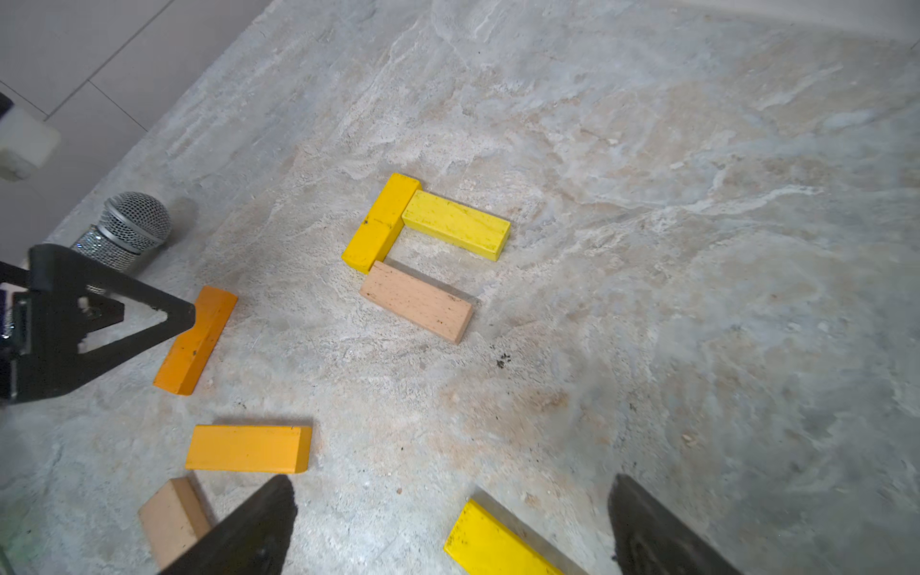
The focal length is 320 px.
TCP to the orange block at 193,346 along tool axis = 17.1 cm
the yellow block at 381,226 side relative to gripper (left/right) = Left
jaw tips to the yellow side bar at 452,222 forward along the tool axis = 21.0 cm
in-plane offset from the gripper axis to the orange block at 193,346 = Left by 22.1 cm, down by 6.7 cm
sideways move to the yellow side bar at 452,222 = Right by 0.3 cm
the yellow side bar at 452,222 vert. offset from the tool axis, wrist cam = Up by 2.3 cm
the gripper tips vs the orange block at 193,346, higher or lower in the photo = Lower
